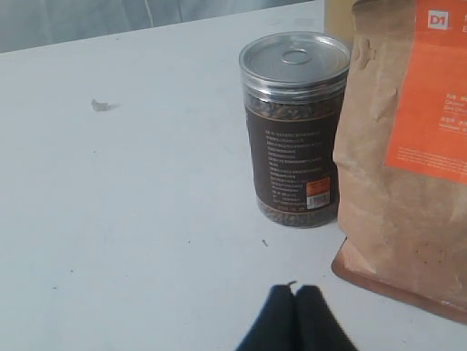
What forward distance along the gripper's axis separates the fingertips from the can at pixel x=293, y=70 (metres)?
around 0.182 m
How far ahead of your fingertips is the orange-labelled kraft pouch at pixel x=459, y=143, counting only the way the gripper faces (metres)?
around 0.108 m
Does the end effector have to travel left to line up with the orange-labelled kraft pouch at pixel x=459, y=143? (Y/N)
N
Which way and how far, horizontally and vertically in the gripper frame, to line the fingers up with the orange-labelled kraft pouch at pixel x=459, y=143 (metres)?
right 0.079 m and up 0.021 m
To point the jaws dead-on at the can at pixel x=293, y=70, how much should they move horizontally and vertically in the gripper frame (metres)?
right 0.001 m and up 0.049 m
